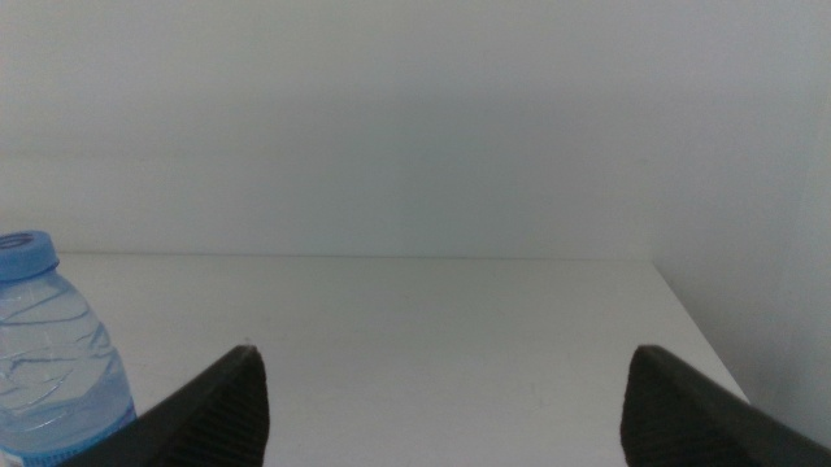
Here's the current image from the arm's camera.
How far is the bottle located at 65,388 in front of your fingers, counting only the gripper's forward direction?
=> 13.2 centimetres.
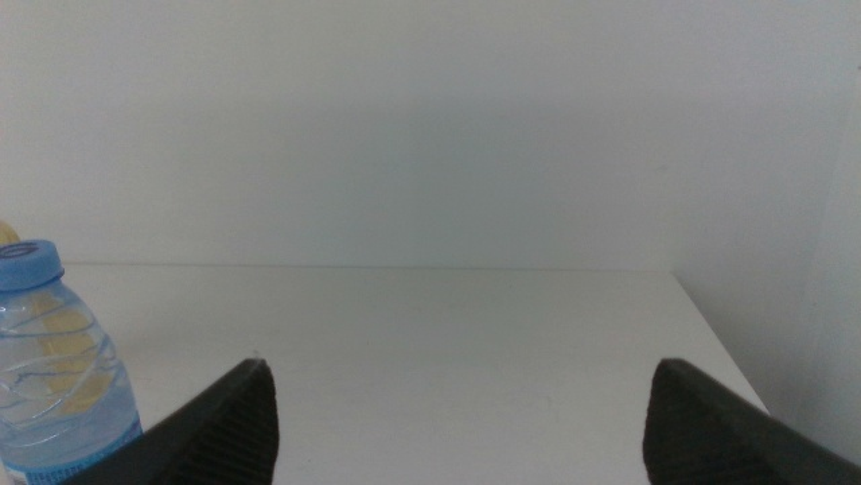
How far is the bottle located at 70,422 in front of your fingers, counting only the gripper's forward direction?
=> 13.1 centimetres.
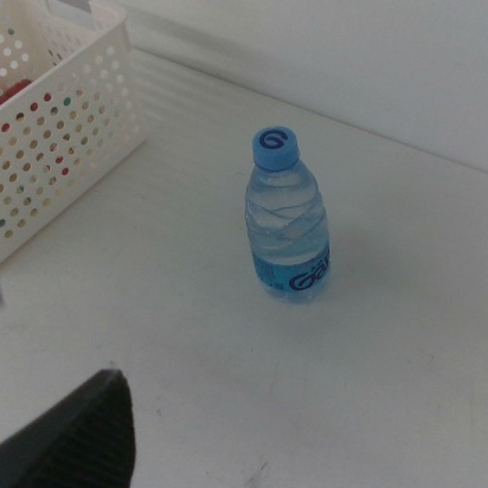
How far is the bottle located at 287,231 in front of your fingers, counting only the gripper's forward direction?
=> 34.8 centimetres.
